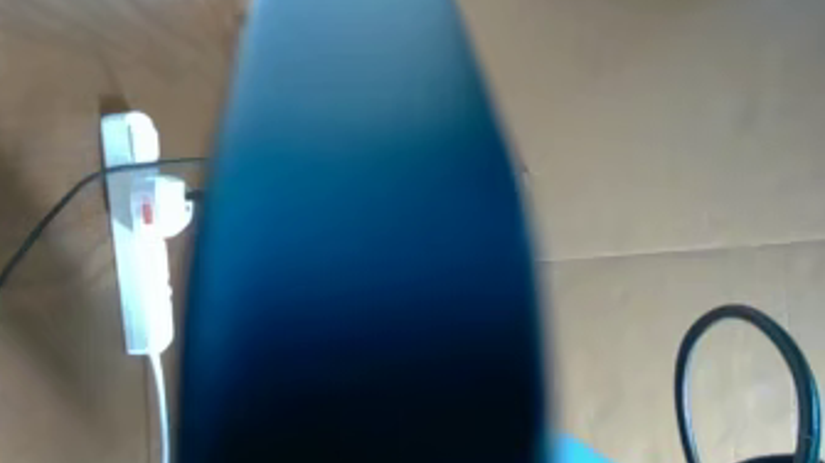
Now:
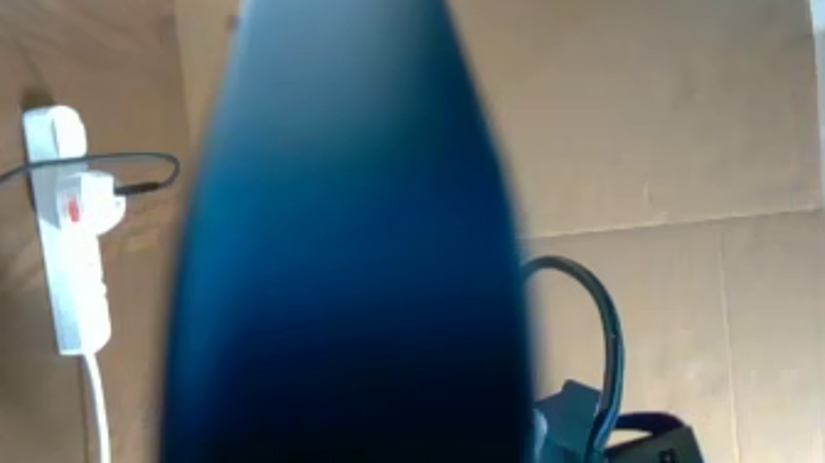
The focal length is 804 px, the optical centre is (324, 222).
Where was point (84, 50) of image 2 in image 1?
[156, 61]
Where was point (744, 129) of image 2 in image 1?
[809, 153]
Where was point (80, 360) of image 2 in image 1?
[145, 360]
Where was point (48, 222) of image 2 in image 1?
[120, 224]
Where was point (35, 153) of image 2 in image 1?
[111, 157]
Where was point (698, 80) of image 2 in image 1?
[762, 102]
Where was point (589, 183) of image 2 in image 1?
[648, 204]
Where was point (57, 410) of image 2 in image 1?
[123, 407]
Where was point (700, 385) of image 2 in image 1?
[760, 413]
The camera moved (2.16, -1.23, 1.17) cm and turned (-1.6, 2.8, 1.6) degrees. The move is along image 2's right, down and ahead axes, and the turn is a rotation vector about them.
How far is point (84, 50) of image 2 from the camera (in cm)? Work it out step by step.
Match in image 1: (156, 61)
Lens distortion: small
Corrected for the turn = (156, 61) rotated by (1.6, -2.8, -1.6) degrees = (109, 41)
Parallax in x = 109 - 84 = 25 px
Pixels from centre = 109 - 324 = -215 px
Depth = (focal length * move right - pixels from centre * move ahead) / parallax = (804 * 2.16 - (-215) * 1.17) / 25 = (1736.64 - (-251.55)) / 25 = 1988.19 / 25 = 79.5 cm
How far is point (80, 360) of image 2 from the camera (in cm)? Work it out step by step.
Match in image 1: (145, 360)
Lens distortion: small
Corrected for the turn = (145, 360) rotated by (1.6, -2.8, -1.6) degrees = (108, 344)
Parallax in x = 108 - 80 = 28 px
Pixels from centre = 108 - 324 = -216 px
Depth = (focal length * move right - pixels from centre * move ahead) / parallax = (804 * 2.16 - (-216) * 1.17) / 28 = (1736.64 - (-252.72)) / 28 = 1989.36 / 28 = 71.0 cm
